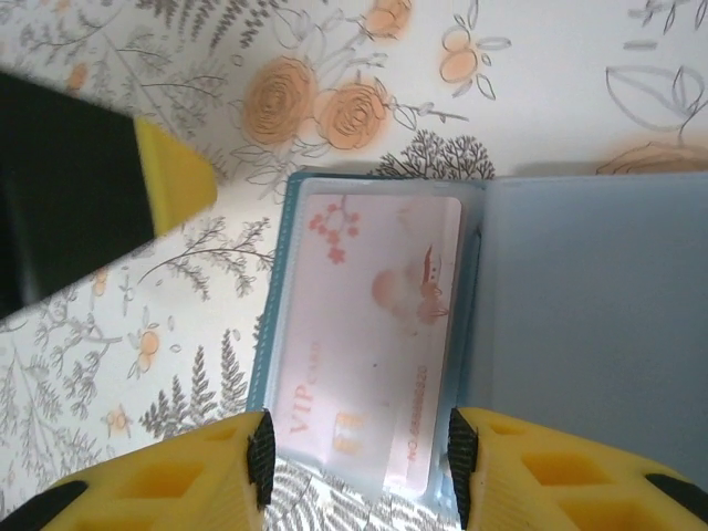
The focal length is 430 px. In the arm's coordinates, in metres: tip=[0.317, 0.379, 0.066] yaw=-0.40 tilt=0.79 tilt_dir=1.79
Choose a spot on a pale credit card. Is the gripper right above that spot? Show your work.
Pale credit card: pixel (371, 332)
Where the gripper would land: (425, 406)
Gap right in the picture ~ -0.017 m
Gap up in the picture ~ 0.021 m
Picture right, in the arm's axes = (cos(yaw), sin(yaw)) = (cos(-0.40), sin(-0.40)) = (0.921, -0.389)
Picture up, in the arm's axes = (-sin(yaw), cos(yaw)) = (0.389, 0.921)
Move = gap right * picture right + gap up * picture up = -0.017 * (0.921, -0.389) + 0.021 * (0.389, 0.921) = (-0.007, 0.026) m
New position = tip + move = (0.317, 0.379) + (-0.007, 0.026) = (0.310, 0.405) m
Length of the move = sqrt((-0.007)**2 + 0.026**2) = 0.027 m
Lined up (within 0.02 m)? 0.027 >= 0.02, so no
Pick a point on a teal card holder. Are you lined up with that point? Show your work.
Teal card holder: pixel (586, 321)
Where the gripper would land: (425, 406)
Gap right in the picture ~ 0.044 m
Gap up in the picture ~ 0.023 m
Picture right, in the arm's axes = (cos(yaw), sin(yaw)) = (cos(-0.40), sin(-0.40)) = (0.921, -0.389)
Picture up, in the arm's axes = (-sin(yaw), cos(yaw)) = (0.389, 0.921)
Move = gap right * picture right + gap up * picture up = 0.044 * (0.921, -0.389) + 0.023 * (0.389, 0.921) = (0.049, 0.004) m
New position = tip + move = (0.317, 0.379) + (0.049, 0.004) = (0.366, 0.383) m
Length of the move = sqrt(0.049**2 + 0.004**2) = 0.049 m
Lined up (within 0.02 m)? 0.049 >= 0.02, so no
